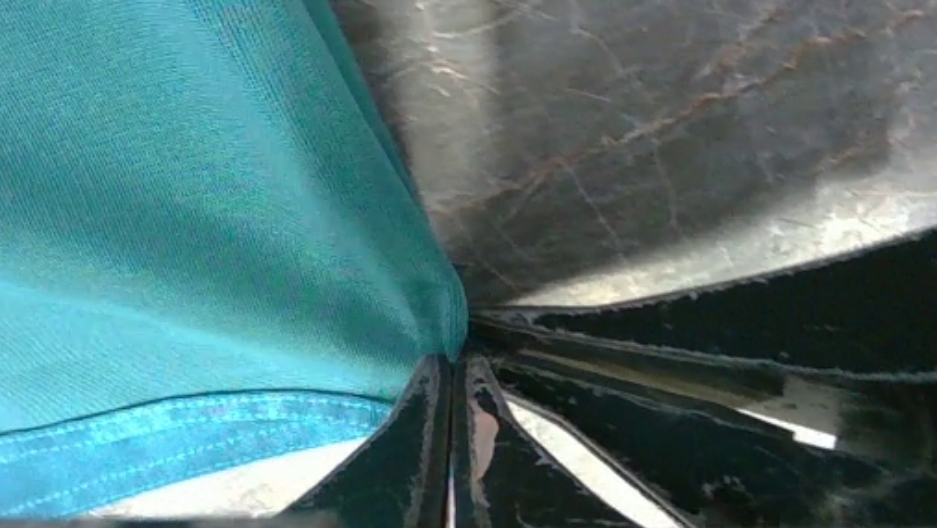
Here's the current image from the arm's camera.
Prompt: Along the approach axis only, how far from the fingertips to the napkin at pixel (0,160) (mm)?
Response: 24 mm.

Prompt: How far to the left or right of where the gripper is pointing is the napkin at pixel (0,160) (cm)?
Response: Left: 7.9 cm.

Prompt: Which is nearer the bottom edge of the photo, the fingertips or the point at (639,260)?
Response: The fingertips.

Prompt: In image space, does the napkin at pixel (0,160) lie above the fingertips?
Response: Yes.

